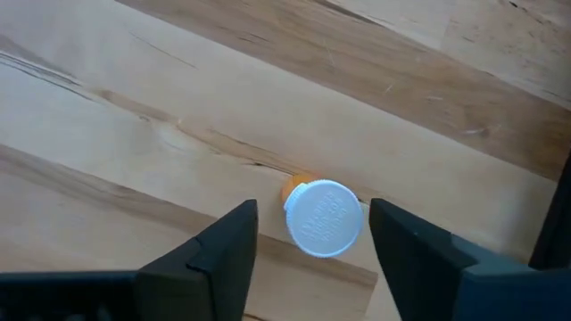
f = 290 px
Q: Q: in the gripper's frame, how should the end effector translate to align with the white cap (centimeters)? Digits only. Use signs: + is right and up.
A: (+0.0, +0.6)
